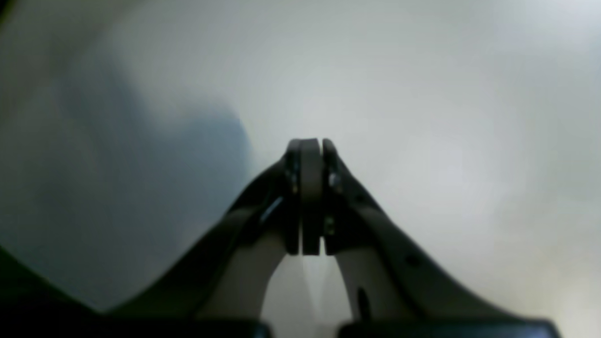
Q: Tell me the distance from the viewpoint to the surface at (538, 299). Roughly is fine.
A: 0.15 m
Q: What's the camera's distance to the surface at (97, 159)? Roughly is fine.
A: 0.23 m
Q: Quick one: how much further out is the surface at (208, 175) than the surface at (451, 145)? Roughly is fine.
A: 0.03 m
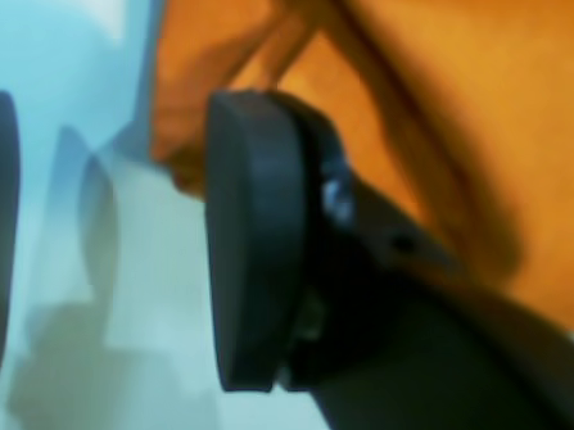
Q: Tell me the distance from the viewpoint to the surface at (563, 164). Roughly is fine.
A: 0.16 m
Q: What's the camera's distance to the surface at (525, 13)? Roughly is fine.
A: 0.16 m
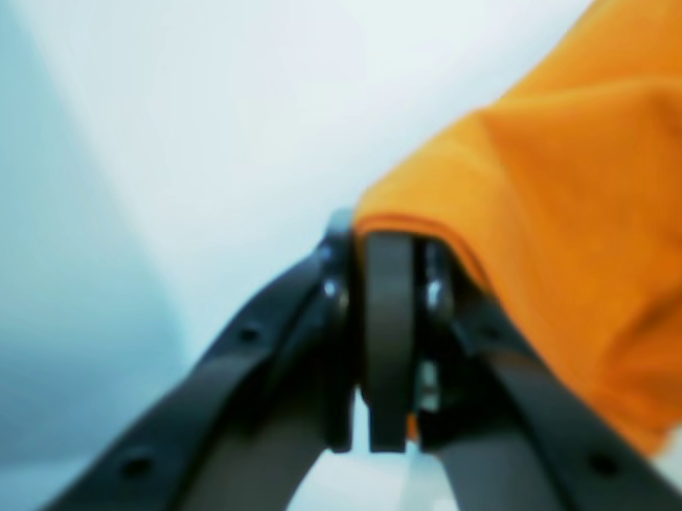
Q: Tell me the distance from the viewpoint to the surface at (33, 222). Roughly is fine.
A: 0.36 m
Q: What's the camera's distance to the surface at (265, 322)? Roughly is fine.
A: 0.09 m
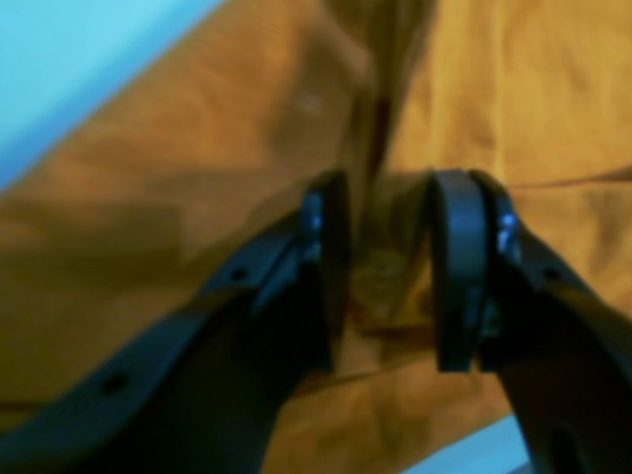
Q: Tell me the distance from the viewpoint to the surface at (233, 417). Roughly is fine.
A: 0.08 m
Q: What's the camera's distance to the surface at (19, 367)? Roughly is fine.
A: 0.12 m
